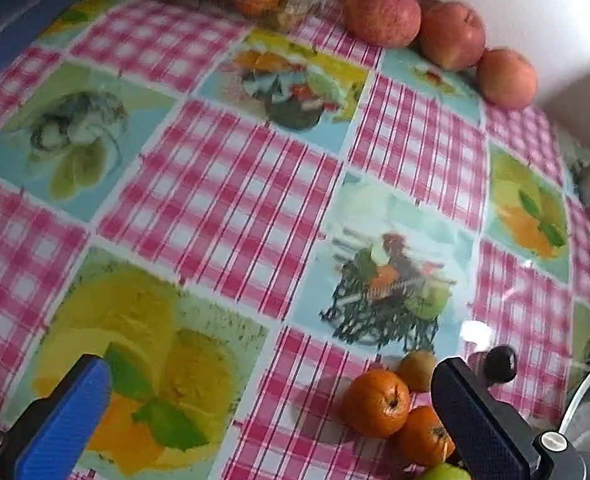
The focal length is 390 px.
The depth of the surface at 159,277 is 20.6 cm.
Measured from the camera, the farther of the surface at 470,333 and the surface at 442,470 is the surface at 470,333.
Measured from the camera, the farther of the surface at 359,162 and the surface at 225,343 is the surface at 359,162.
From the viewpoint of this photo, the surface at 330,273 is 23.6 cm away.
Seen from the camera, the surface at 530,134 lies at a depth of 37.6 cm.
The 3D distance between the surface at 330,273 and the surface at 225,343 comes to 7.7 cm.
